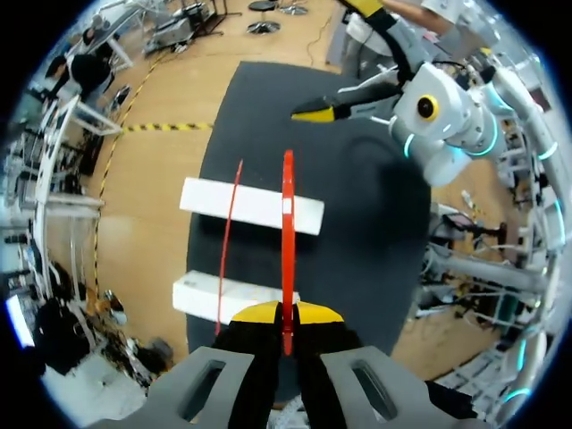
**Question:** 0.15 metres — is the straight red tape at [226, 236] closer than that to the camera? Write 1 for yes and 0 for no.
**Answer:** 0

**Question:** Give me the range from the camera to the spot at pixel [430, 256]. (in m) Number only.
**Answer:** 1.004

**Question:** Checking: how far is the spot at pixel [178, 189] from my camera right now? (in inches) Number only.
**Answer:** 46.0

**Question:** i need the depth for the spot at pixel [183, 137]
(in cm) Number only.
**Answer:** 117.4

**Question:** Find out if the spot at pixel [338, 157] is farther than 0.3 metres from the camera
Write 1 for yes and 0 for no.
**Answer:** 1

